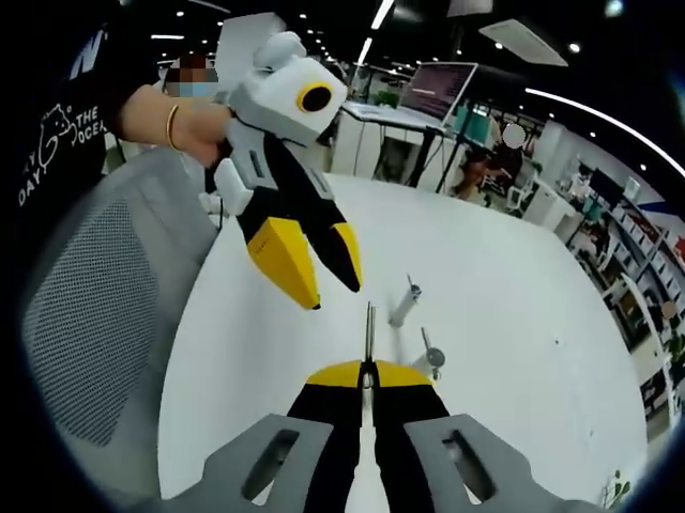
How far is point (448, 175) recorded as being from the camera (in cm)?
196.6

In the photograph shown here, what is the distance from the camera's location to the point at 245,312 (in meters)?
0.225

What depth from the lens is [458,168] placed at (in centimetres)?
206.0

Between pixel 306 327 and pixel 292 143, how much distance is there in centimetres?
18.0

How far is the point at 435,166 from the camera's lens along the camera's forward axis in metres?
1.896

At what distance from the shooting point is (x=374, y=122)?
0.480 metres

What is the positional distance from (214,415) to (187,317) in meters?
0.114

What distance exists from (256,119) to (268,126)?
11mm

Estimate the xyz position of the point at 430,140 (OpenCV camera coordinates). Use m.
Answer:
(0.268, -0.439, 0.712)

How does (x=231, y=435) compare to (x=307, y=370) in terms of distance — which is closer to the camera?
(x=231, y=435)

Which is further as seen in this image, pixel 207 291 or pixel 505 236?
pixel 505 236

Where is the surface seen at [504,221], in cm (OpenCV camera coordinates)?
(47.2, -12.6, 60.8)

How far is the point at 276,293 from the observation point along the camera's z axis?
25.4 cm

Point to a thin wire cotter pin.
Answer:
(369, 332)

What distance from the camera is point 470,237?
461 millimetres

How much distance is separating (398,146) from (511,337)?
2385 millimetres

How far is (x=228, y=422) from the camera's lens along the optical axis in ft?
0.449

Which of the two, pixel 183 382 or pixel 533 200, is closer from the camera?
pixel 183 382
